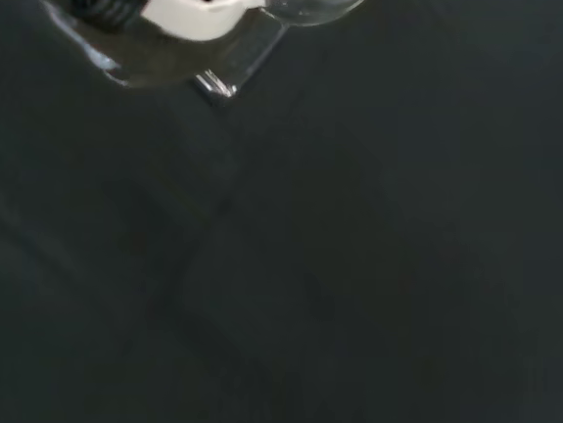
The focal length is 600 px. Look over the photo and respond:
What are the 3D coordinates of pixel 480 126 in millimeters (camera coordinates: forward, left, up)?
(586, -192, 82)

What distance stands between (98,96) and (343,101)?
0.202m

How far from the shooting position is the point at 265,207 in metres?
0.410

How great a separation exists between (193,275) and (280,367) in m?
0.085

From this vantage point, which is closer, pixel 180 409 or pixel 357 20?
pixel 180 409

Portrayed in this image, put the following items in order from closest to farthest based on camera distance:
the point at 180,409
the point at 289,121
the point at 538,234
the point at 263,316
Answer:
1. the point at 180,409
2. the point at 263,316
3. the point at 289,121
4. the point at 538,234

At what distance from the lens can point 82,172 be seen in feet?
1.108

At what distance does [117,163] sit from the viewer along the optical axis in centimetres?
35.1

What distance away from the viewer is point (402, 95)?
52.6 centimetres

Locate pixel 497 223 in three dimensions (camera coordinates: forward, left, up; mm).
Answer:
(570, -204, -12)

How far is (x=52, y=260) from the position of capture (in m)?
0.317

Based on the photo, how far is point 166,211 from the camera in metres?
0.364

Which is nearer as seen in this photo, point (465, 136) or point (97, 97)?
point (97, 97)

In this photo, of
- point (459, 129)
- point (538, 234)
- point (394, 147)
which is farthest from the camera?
point (538, 234)

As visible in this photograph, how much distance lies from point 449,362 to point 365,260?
0.378 feet

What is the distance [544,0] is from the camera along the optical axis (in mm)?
725

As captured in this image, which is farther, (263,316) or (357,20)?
(357,20)

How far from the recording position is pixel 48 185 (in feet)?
1.066

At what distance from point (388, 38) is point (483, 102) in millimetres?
134

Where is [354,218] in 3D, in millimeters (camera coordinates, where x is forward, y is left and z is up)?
(458, -56, -6)

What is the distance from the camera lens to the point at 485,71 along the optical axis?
2.008ft

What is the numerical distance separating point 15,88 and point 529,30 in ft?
1.877

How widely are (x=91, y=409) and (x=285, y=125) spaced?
0.758ft
